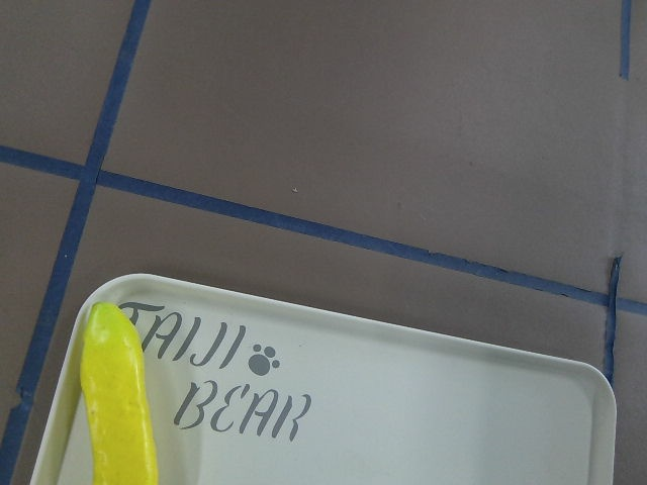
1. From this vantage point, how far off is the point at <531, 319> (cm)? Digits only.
35.9
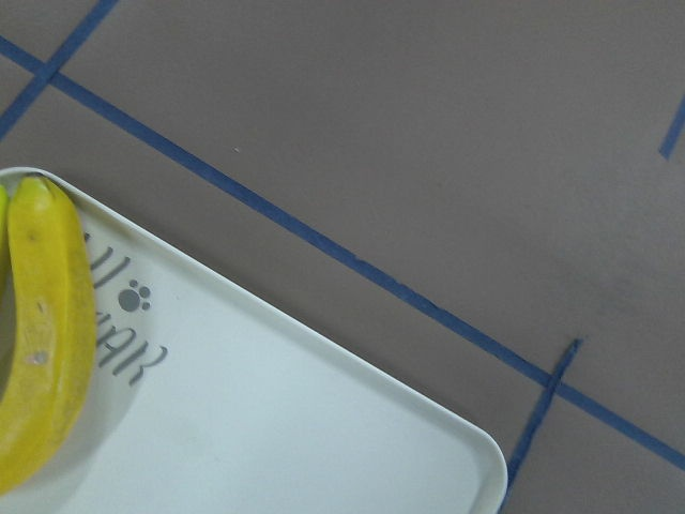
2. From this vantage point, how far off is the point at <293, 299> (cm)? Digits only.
32.6
